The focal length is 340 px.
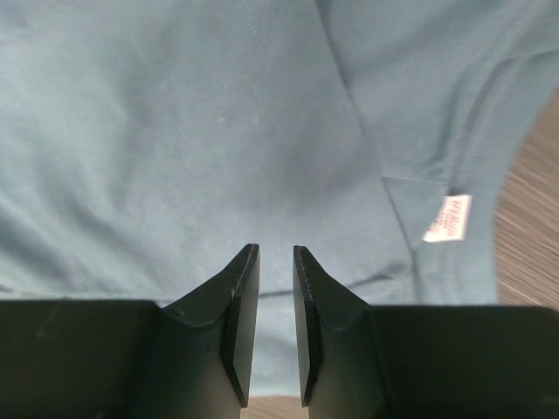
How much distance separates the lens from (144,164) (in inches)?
6.78

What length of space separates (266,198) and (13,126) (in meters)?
0.127

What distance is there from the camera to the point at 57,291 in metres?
0.214

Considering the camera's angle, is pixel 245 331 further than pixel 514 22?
No

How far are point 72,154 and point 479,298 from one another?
0.821 feet

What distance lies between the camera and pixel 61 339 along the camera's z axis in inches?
1.28

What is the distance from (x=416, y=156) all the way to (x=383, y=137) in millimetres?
20

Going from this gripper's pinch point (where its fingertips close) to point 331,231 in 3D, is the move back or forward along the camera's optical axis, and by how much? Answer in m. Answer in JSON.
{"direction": "forward", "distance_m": 0.043}

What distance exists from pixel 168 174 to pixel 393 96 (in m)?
0.116

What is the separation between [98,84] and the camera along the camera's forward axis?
0.153 m

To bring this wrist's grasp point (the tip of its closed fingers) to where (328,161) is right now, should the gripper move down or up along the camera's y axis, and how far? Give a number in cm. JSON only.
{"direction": "up", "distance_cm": 4.2}

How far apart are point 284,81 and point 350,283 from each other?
0.125 metres

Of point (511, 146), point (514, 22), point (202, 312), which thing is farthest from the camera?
point (511, 146)

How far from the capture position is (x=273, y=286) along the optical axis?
0.696 feet

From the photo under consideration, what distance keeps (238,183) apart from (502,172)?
13.6 centimetres

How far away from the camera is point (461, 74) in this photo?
0.151 meters

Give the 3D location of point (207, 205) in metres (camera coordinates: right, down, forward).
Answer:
(-0.039, -0.002, 0.184)

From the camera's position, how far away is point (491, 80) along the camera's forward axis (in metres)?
0.152

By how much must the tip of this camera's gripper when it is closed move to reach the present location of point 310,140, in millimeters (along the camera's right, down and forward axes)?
(17, -51, 16)

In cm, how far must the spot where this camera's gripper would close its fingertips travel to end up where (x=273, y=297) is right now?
7.7

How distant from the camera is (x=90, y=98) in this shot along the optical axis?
0.156 m

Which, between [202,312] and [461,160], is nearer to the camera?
[202,312]

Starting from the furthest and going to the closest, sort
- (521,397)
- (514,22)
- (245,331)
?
(514,22) → (245,331) → (521,397)

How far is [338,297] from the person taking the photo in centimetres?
8.5

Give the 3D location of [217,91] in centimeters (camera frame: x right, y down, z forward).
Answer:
(-2.9, -5.3, 15.5)

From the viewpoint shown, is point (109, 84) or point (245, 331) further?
point (109, 84)

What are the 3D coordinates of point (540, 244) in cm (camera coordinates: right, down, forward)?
(15.0, 2.1, 19.5)
